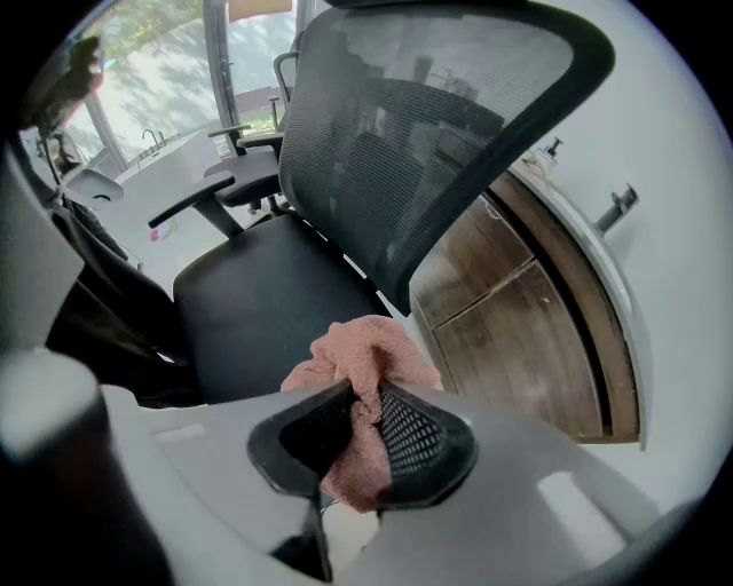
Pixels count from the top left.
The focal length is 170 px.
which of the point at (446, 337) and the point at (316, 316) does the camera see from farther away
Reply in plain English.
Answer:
As for the point at (446, 337) and the point at (316, 316), the farther away is the point at (446, 337).
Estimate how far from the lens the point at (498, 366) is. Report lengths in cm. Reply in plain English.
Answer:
The depth at the point at (498, 366) is 36.4 centimeters.
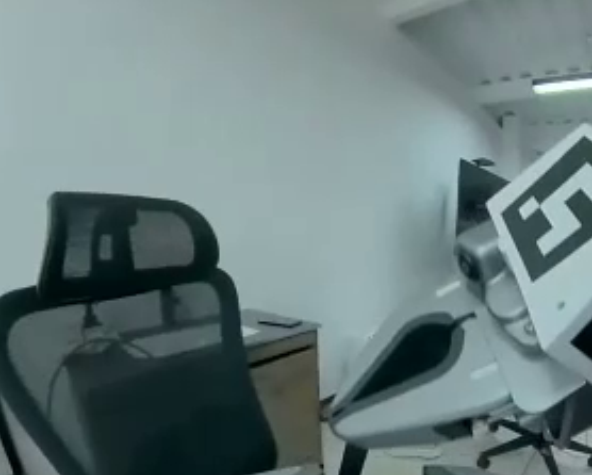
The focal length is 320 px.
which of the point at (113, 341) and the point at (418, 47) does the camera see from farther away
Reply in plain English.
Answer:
As for the point at (113, 341) and the point at (418, 47), the farther away is the point at (418, 47).
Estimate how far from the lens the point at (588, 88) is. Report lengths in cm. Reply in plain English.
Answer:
The depth at the point at (588, 88) is 214.5 centimeters.
